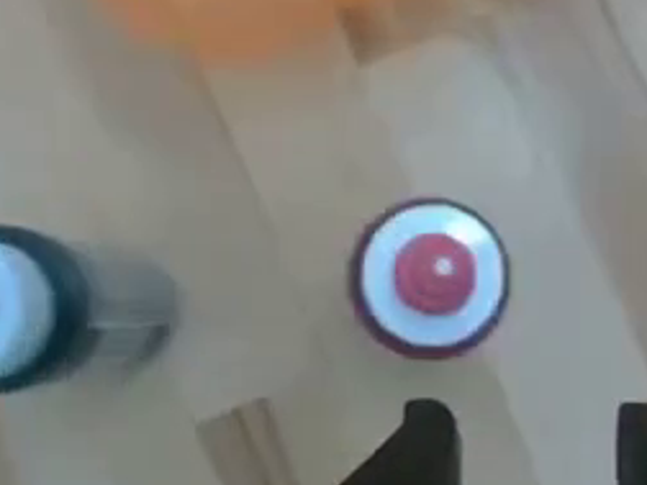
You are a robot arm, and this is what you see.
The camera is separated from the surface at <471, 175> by 10.0 inches.
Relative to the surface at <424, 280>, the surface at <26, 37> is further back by 4.6 inches.
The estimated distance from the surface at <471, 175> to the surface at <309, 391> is 3.2 inches.
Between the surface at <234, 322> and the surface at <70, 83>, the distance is 3.4 inches.
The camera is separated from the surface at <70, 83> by 10.4 inches.
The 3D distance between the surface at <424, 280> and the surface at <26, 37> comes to 6.7 inches.
